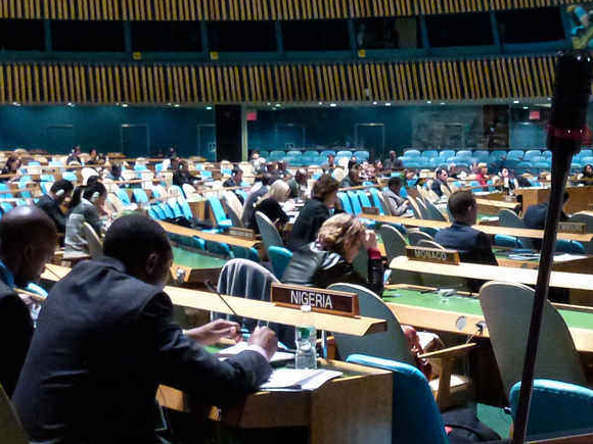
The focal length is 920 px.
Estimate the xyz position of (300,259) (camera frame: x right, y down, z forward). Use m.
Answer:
(0.03, 0.20, 5.13)

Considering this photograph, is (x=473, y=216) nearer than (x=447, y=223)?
Yes

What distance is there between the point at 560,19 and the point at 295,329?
17.5 metres

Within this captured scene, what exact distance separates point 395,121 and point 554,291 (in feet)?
60.2

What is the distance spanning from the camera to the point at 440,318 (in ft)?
13.5

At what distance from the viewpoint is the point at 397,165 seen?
20387 mm

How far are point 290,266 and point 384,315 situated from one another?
5.20 ft

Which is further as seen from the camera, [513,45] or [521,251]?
[513,45]

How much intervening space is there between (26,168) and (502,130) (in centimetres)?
1074

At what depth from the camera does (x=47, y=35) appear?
2321cm

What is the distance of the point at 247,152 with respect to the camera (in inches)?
956

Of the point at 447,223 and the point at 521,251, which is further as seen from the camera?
the point at 447,223

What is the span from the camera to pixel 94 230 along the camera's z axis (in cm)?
749

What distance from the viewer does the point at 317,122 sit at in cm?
2429

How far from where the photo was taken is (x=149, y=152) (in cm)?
2530

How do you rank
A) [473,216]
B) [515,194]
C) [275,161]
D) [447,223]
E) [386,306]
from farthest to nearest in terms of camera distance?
[275,161] > [515,194] > [447,223] > [473,216] > [386,306]

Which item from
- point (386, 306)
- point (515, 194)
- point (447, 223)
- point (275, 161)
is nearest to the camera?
point (386, 306)

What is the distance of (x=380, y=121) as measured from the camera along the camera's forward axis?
23.7 metres

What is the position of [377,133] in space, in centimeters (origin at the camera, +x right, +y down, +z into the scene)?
(211, -230, 2383)

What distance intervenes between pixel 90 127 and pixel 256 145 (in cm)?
425

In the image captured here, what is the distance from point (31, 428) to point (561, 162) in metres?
1.96

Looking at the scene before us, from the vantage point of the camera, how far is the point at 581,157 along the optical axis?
19370 millimetres

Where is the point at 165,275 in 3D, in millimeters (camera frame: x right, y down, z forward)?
(-362, 149, 2751)
